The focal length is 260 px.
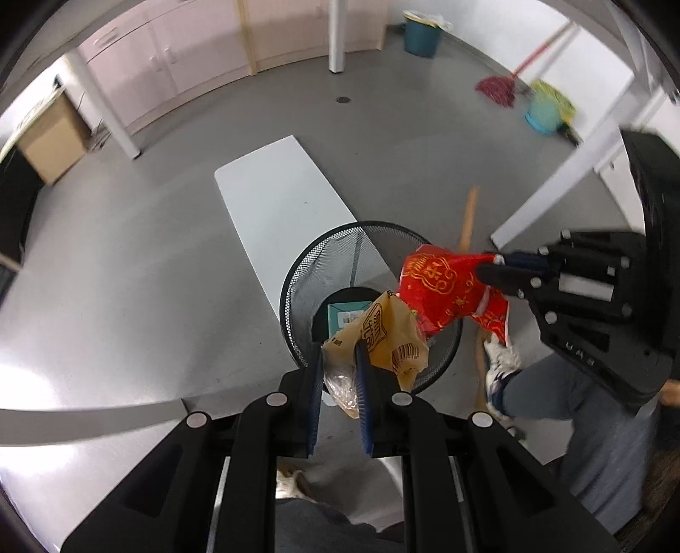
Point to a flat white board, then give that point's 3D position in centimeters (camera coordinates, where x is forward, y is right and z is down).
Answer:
(276,192), at (72.6, -18.9, -26.6)

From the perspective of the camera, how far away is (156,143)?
82.3cm

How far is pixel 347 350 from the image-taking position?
0.123m

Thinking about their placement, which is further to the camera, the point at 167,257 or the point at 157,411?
the point at 167,257

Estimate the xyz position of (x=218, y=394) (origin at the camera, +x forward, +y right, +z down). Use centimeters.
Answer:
(56.6, -30.8, 28.1)

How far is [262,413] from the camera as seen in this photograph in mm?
75

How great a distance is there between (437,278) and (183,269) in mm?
703

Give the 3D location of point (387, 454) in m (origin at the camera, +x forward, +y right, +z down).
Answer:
(0.068, 0.015, 0.054)

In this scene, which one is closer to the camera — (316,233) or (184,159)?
(316,233)

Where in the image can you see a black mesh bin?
(298, 272)

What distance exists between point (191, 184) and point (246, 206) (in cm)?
26.6

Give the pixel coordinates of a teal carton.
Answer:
(349,315)

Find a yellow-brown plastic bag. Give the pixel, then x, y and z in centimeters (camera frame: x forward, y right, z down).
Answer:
[391,336], at (13.3, 2.6, 2.8)

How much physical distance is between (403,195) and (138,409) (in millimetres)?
877

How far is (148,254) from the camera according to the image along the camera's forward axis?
66.8 cm

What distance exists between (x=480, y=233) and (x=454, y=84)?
97.8cm

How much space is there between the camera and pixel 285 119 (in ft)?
2.790

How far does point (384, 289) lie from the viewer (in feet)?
2.121

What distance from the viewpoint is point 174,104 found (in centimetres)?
87.9

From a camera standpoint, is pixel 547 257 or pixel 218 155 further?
pixel 218 155

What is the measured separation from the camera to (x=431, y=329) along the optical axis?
19.3cm
